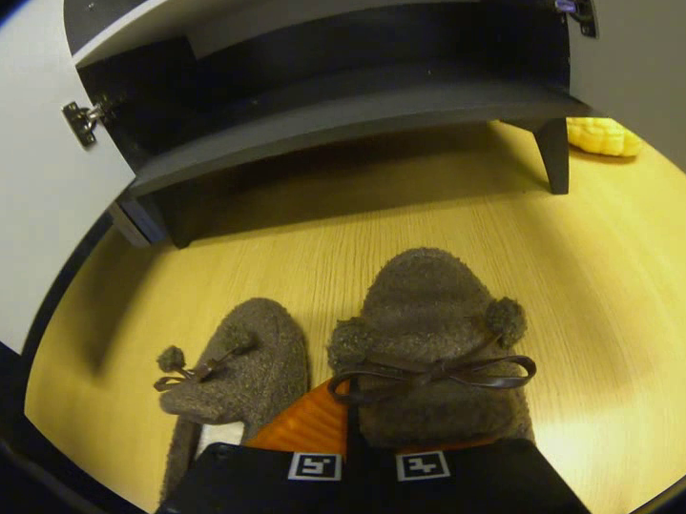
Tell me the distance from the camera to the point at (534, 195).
27.6 centimeters
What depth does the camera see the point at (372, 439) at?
8.7 centimeters
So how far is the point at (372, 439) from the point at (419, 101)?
27.2 centimeters
